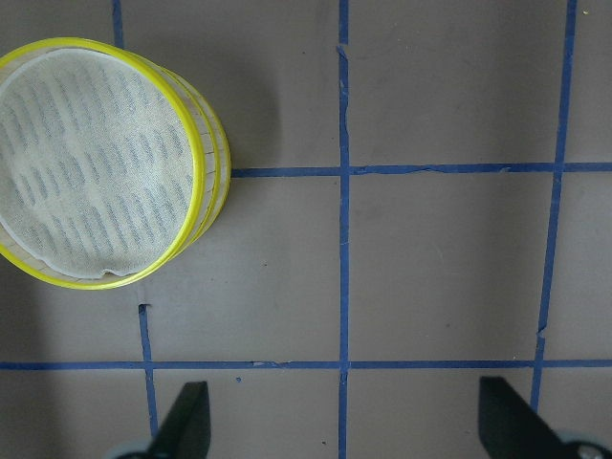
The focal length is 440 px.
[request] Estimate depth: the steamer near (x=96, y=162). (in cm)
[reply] roughly 41.2cm
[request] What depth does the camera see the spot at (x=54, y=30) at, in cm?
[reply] roughly 47.3cm
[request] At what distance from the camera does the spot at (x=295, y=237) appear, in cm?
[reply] roughly 51.1cm
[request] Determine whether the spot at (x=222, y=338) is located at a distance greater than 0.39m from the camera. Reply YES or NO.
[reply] YES
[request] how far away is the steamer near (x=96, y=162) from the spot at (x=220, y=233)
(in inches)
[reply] roughly 6.1in
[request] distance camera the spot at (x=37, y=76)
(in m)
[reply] roughly 0.385m
